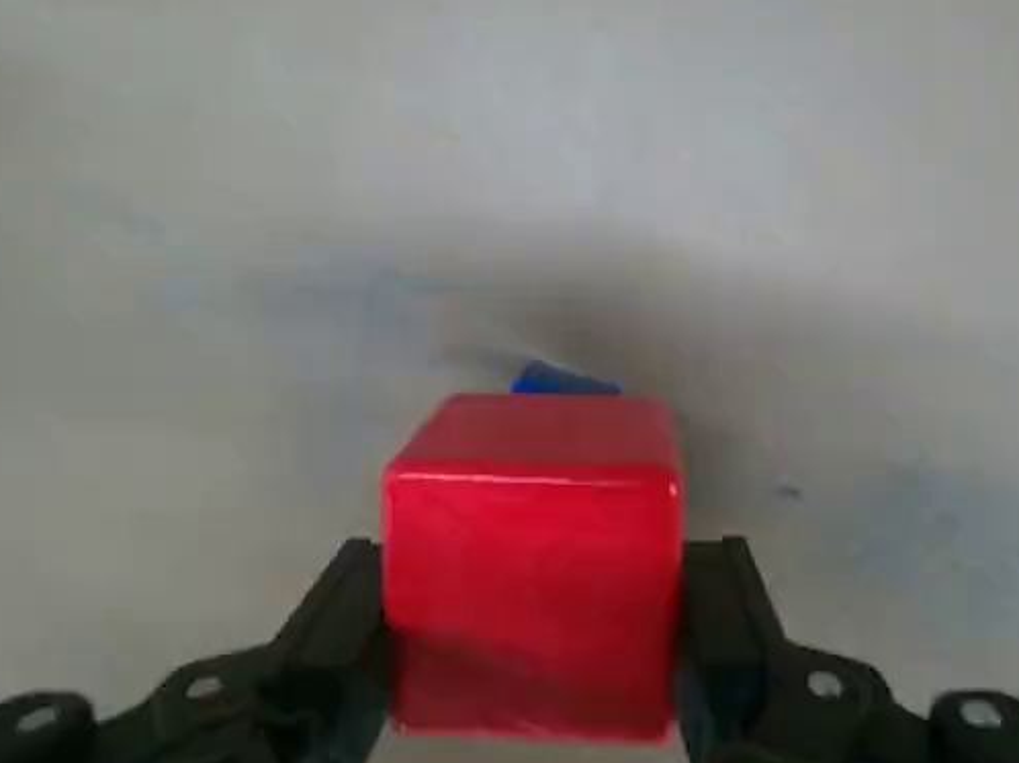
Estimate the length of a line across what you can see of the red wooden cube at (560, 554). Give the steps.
True size ≈ 4.5 cm
Edge pixels: (382, 549), (682, 558)
Size in the image = √((682 - 382)² + (558 - 549)²) = 300 px
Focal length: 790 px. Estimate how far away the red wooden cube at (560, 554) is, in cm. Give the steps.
Distance from the camera = focal length · true size / size in the image = 790 · 4.5 / 300 = 11.8 cm
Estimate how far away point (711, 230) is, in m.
0.25
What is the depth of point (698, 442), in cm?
25.7
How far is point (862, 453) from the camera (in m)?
0.26
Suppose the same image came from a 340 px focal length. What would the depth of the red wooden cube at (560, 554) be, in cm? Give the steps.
Distance from the camera = focal length · true size / size in the image = 340 · 4.5 / 300 = 5.1 cm
